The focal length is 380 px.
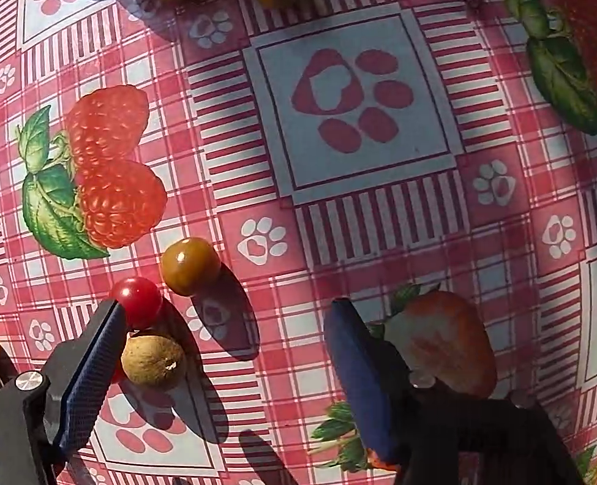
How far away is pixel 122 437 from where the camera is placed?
0.516 feet

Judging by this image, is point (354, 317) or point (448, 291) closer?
point (354, 317)

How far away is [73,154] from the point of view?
148 millimetres

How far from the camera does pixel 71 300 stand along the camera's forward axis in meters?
0.154

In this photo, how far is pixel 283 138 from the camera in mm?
140

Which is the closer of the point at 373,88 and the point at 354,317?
the point at 354,317

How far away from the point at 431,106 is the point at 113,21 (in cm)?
15.0

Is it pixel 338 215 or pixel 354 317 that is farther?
pixel 338 215

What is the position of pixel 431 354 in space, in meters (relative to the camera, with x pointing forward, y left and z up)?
(0.142, -0.055, -0.045)

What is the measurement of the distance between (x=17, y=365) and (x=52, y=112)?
14.3 centimetres

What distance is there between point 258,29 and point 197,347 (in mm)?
136

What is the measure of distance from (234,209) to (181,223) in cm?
2.3

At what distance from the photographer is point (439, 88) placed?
0.437ft

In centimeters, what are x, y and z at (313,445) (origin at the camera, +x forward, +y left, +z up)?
(15.0, -1.0, -8.9)

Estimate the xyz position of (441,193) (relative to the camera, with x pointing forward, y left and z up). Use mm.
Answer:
(137, -55, 18)

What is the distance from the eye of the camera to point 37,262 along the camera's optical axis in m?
0.154

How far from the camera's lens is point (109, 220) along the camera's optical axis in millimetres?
149

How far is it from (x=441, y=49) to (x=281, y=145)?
0.079 m

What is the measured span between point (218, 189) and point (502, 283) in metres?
0.122

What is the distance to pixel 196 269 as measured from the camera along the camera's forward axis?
0.130m

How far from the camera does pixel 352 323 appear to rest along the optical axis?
10.5 cm
